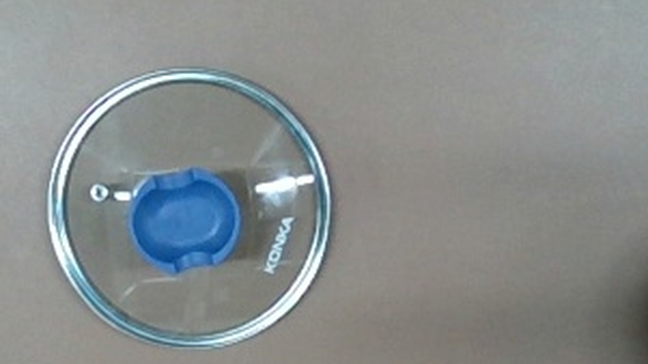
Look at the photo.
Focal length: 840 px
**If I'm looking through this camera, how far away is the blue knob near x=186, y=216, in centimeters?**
46.1

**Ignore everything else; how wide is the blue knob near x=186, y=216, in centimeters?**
6.1

